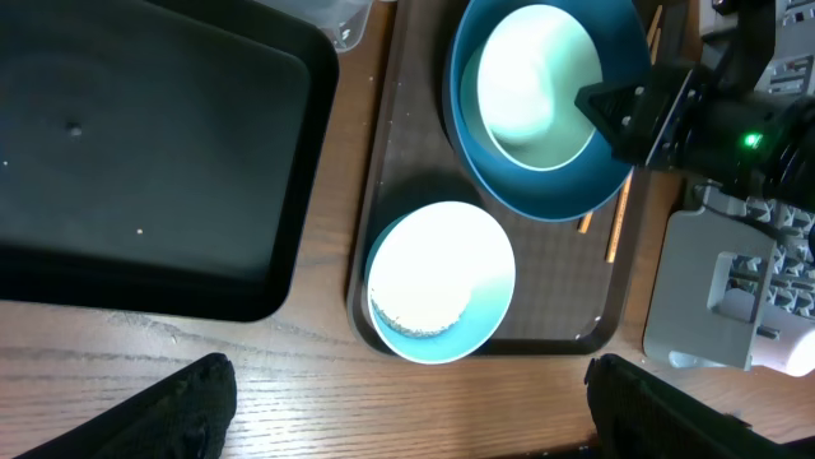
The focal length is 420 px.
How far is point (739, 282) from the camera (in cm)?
40.2
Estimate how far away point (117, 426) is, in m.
0.06
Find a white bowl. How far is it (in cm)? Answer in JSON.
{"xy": [532, 64], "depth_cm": 34.6}
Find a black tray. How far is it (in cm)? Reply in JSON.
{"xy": [168, 93], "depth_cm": 25.3}
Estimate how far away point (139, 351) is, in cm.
26.6
